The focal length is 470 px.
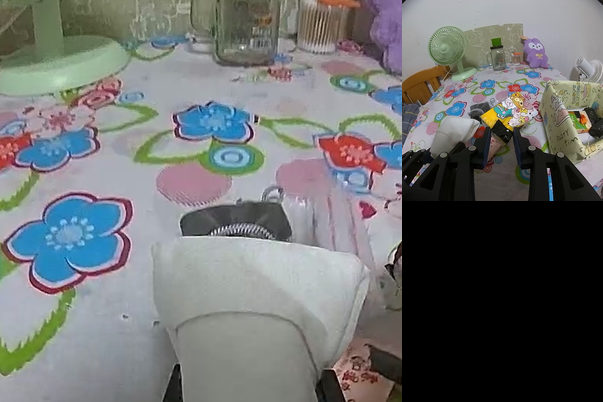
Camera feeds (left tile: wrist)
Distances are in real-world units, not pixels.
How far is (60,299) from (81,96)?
286 mm

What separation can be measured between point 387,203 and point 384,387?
0.520 ft

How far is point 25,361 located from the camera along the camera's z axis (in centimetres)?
20.8

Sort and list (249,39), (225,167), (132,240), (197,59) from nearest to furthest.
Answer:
1. (132,240)
2. (225,167)
3. (249,39)
4. (197,59)

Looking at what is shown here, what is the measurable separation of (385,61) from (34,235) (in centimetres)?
46.3

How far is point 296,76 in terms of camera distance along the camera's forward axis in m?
0.506

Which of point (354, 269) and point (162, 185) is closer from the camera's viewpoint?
point (354, 269)

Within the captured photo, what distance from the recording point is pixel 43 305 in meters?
0.238

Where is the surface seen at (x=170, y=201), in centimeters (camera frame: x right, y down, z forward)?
(-2.0, 0.0, 31.0)

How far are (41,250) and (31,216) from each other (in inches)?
1.58

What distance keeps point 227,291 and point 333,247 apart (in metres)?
0.154

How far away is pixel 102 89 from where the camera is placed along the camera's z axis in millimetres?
484

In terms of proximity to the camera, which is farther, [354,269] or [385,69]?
[385,69]

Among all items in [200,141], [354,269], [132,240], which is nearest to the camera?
[354,269]

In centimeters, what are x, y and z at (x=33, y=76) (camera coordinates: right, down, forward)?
(-18.7, -14.1, 48.6)

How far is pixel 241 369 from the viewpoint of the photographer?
0.091 meters

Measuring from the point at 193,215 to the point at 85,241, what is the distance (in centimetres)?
7.3

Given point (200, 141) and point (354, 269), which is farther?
point (200, 141)

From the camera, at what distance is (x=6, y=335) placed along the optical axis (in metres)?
0.221

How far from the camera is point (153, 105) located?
44.3 cm

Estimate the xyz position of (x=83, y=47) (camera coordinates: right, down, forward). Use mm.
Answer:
(-148, -193, 548)

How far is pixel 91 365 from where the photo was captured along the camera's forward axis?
0.206 metres

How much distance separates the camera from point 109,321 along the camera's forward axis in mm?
229
